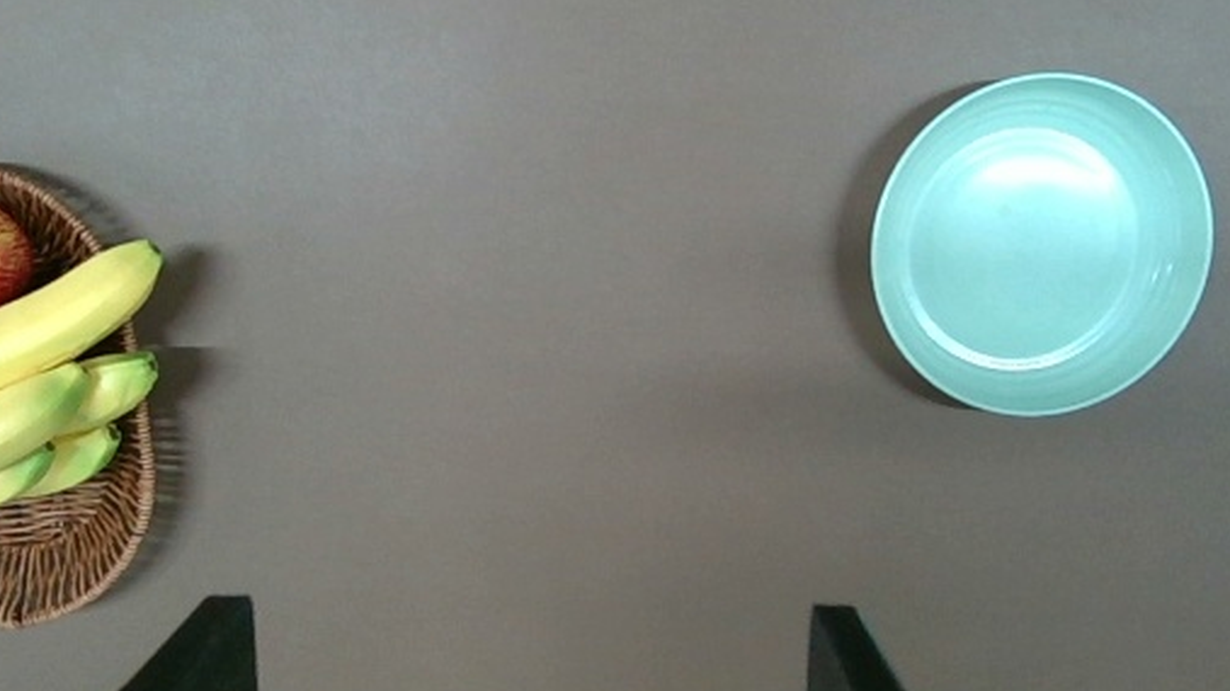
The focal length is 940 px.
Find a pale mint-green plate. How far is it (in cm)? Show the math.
Position in the image: (1039, 243)
Opposite edges: (1041, 73), (1041, 413)
Apparent size = 413 − 73 = 340 px
Actual size ≈ 19.8 cm
Distance from the camera = focal length × actual size / apparent size = 940 × 19.8 / 340 = 54.7 cm
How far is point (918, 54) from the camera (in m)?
0.546
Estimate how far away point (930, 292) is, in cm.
56.0
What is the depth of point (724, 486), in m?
0.583
